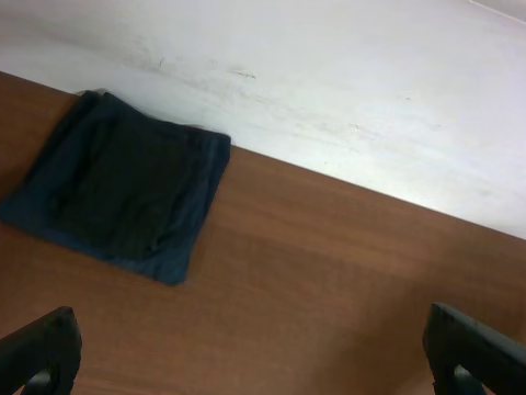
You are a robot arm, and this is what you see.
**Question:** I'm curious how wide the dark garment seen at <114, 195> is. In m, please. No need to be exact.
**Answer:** 0.25 metres

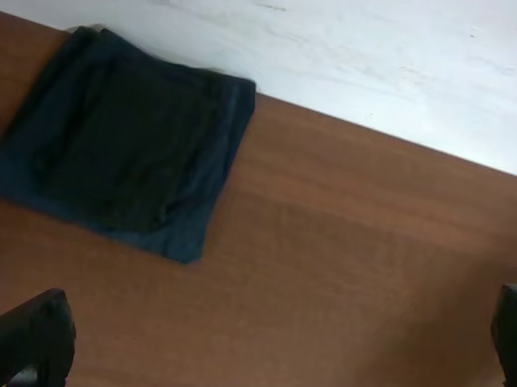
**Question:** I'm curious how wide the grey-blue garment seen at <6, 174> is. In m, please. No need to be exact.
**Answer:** 0.25 metres

